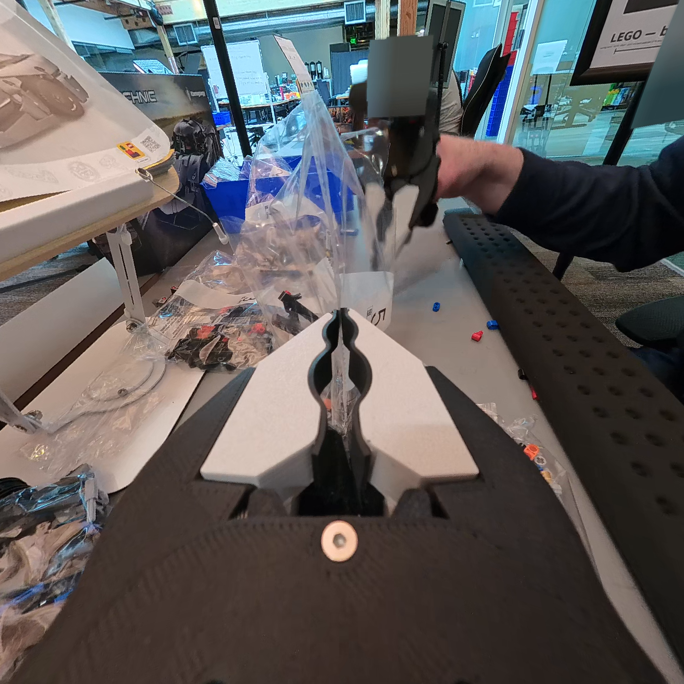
### Please tell me the depth of the point at (222,105) as seen from the camera. No need to be exact.
186 inches

### Give me the depth of the white stand located at (127,281). No need to be exact.
12 inches

### What's the camera depth reading for the white paper tag located at (373,300)? No need to be exact.
7 inches

### What is the depth value of the black perforated board located at (577,333)? No need to be exact.
11 inches

### What's the distance to the point at (586,436) from the camera position? No need to be exact.
8 inches

